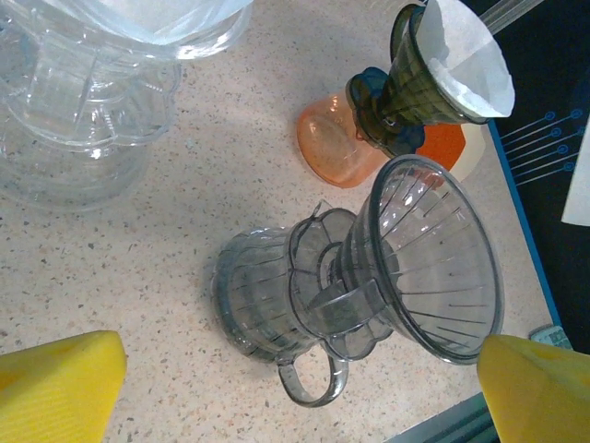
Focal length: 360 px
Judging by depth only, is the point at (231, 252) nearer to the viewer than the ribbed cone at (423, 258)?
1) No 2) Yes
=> 1
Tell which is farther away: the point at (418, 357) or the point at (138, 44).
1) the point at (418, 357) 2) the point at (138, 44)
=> 1
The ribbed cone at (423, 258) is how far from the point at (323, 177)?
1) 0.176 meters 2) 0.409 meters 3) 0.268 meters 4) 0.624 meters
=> 1
